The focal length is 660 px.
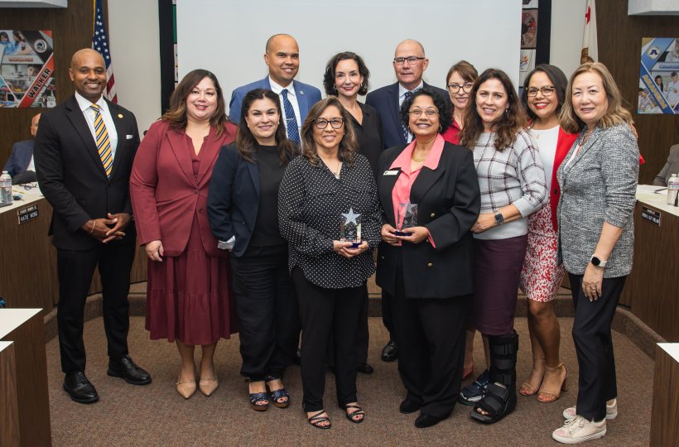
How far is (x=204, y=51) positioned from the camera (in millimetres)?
6203

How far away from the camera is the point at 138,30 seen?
6.55 m

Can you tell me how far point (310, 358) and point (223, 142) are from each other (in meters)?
1.14

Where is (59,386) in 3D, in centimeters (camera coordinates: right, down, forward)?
(-151, 88, 359)

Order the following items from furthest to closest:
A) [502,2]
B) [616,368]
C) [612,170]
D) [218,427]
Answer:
[502,2] > [616,368] > [218,427] > [612,170]

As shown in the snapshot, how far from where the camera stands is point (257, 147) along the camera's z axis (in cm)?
320

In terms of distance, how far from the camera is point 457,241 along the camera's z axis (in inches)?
116

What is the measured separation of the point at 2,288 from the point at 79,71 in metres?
1.48

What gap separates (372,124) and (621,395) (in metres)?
1.96

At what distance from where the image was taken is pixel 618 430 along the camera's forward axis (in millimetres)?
3086

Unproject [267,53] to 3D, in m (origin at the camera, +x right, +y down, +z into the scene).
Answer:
(-0.43, -1.00, 3.91)

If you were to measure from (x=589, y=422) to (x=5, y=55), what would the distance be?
20.0ft

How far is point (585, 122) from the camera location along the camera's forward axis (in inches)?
114

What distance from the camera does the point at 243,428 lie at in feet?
10.3

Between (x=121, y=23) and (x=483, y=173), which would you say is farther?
(x=121, y=23)

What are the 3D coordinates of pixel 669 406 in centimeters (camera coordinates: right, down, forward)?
(108, 60, 217)

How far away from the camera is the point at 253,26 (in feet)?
20.4

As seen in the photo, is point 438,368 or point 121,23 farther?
point 121,23

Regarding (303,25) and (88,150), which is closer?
(88,150)

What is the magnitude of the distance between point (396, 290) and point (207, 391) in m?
1.20

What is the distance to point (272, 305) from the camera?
3307 mm

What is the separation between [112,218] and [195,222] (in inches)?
17.2

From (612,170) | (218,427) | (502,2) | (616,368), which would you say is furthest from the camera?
(502,2)
